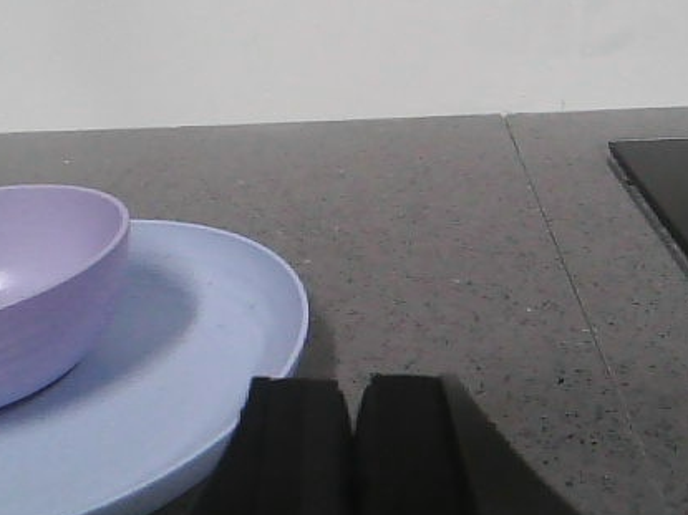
| sensor-to-round pale blue plastic plate near column 179, row 396 distance | 0.31 meters |
| the spot at column 390, row 151 z distance from camera | 0.59 meters |
| the round pale blue plastic plate near column 179, row 396 / the spot at column 554, row 341 distance | 0.15 meters |
| the spot at column 554, row 341 camera depth | 0.34 meters |
